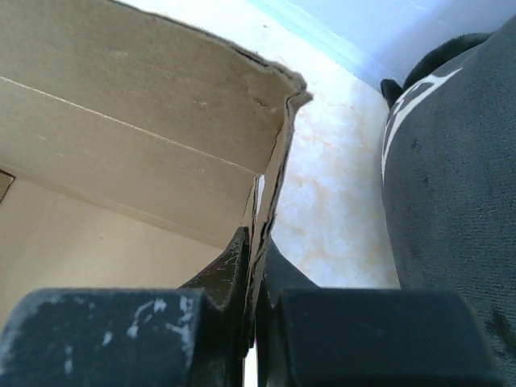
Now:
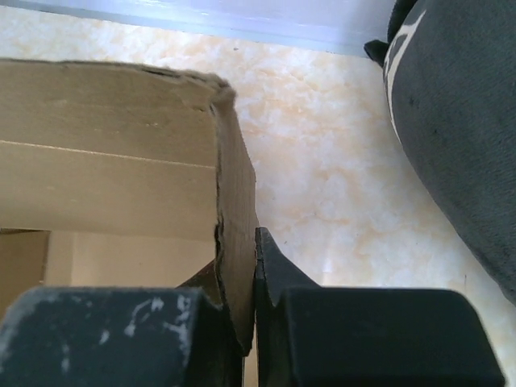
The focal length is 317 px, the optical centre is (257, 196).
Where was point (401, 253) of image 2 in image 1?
[339, 281]
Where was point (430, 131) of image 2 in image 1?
[421, 178]
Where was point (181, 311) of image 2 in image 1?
on the gripper
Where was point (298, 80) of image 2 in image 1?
[311, 83]
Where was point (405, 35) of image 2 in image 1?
[431, 83]
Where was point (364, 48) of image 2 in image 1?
[381, 83]
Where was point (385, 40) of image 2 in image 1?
[401, 85]
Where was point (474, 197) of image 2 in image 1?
[435, 252]
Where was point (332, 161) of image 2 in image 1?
[312, 172]
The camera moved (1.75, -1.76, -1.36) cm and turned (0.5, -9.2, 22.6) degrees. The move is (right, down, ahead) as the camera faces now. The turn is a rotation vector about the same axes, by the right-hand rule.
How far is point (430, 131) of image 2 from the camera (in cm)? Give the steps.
Match in image 1: (421, 178)
Lens distortion: small
Without the rotation = (421, 178) rotated by (-0.5, 9.2, -22.6) degrees = (468, 101)
Parallax in x = 468 - 430 = 38 px
Pixels from centre = 468 - 257 = 211 px
Depth = (focal length * move right - pixels from centre * move ahead) / parallax = (317 * 1.75 - 211 * (-1.36)) / 38 = (554.75 - (-286.96)) / 38 = 841.71 / 38 = 22.2 cm
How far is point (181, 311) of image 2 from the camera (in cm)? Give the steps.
Match in image 1: it moves with the camera, so can't triangulate
Depth by eye ~ 3.2 cm
